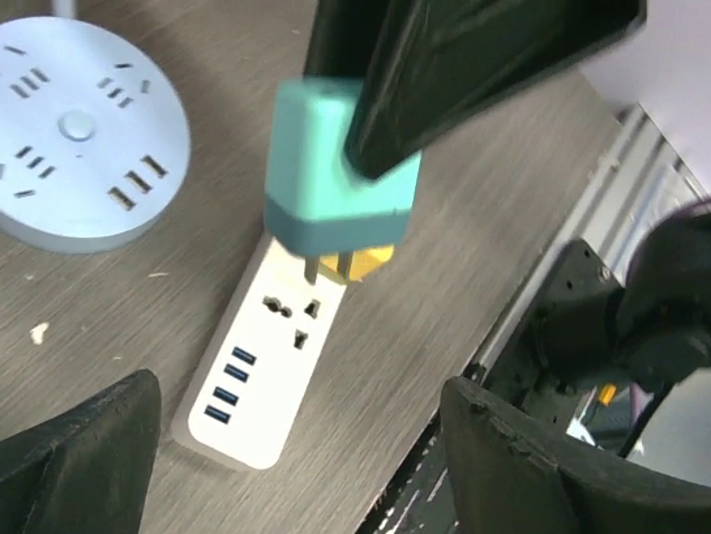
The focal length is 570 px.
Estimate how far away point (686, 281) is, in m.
0.289
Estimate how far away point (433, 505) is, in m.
0.339
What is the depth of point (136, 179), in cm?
27.1
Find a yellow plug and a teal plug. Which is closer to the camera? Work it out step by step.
Yellow plug: at (363, 267), depth ≈ 28.1 cm
Teal plug: at (337, 214), depth ≈ 15.7 cm
Compare the depths: 15.7 < 28.1
Answer: teal plug
